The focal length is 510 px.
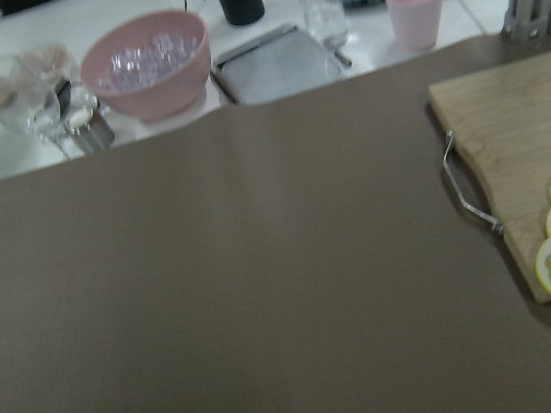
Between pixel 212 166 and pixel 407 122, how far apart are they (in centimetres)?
20.2

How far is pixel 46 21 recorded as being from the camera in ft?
3.600

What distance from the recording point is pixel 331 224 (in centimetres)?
45.3

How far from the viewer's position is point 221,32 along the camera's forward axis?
879 mm

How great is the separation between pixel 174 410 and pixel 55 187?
316 mm

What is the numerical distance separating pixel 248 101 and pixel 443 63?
0.262 m

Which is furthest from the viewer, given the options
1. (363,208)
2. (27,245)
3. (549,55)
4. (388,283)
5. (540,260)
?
(27,245)

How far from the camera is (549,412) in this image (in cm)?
32.5

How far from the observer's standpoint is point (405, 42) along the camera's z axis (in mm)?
712

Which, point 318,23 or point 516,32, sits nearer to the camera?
point 516,32

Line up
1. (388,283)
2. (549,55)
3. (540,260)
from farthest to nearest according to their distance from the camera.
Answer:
1. (549,55)
2. (388,283)
3. (540,260)

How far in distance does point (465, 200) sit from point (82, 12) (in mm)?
950

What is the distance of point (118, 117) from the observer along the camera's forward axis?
0.790m

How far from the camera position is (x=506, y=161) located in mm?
427

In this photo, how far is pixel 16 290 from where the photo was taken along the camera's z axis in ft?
1.641

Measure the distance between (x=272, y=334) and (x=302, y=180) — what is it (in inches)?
6.20

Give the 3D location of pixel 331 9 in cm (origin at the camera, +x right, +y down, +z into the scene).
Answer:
(7.9, -27.7, 72.2)

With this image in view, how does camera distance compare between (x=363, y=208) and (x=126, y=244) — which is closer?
(x=363, y=208)

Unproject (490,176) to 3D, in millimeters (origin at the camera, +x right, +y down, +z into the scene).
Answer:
(177, -25, 422)

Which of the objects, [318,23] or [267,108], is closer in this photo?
[267,108]

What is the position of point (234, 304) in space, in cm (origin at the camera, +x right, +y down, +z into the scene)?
(-3.5, 8.3, 43.0)

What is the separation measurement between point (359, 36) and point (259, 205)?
407 millimetres

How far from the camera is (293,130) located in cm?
53.7
